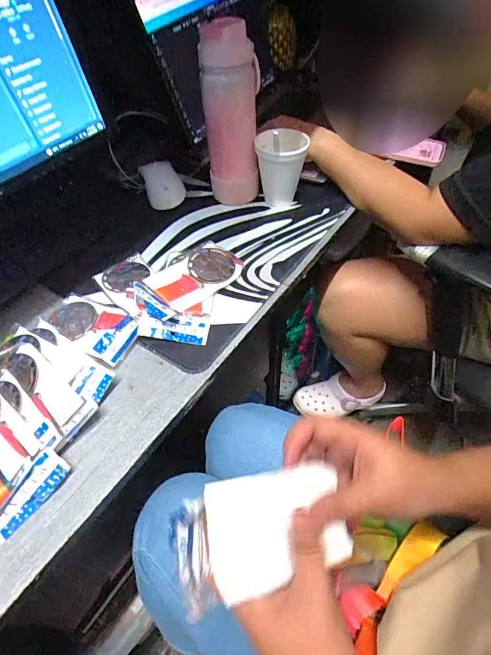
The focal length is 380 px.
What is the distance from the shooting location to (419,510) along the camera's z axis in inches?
11.24

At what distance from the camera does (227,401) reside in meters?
0.778

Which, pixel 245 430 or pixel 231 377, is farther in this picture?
pixel 231 377

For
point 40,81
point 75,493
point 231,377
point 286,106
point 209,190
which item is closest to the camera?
point 75,493

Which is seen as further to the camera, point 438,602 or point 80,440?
point 80,440

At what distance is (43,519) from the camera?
32.5 cm

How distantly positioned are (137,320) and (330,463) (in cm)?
26.9

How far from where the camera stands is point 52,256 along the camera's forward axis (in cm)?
54.2

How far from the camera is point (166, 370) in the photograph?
1.370ft

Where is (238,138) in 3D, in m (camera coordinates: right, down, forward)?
(-0.010, -0.290, 0.586)

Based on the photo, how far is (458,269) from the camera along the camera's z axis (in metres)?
0.523

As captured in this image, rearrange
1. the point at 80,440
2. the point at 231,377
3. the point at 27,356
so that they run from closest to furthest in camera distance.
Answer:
the point at 80,440 → the point at 27,356 → the point at 231,377

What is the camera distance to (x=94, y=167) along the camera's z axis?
632mm

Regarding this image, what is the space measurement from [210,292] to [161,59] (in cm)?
45.0

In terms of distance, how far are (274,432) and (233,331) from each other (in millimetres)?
128

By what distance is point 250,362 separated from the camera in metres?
0.775

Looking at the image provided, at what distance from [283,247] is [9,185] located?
1.276 feet

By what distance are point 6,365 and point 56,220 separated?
244 mm

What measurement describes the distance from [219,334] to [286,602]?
0.275m

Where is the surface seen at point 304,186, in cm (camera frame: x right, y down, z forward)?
(9.6, -22.7, 61.9)

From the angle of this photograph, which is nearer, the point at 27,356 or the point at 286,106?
the point at 27,356

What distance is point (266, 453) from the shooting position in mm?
443

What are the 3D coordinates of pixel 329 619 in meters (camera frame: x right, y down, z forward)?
(0.050, 0.174, 0.225)
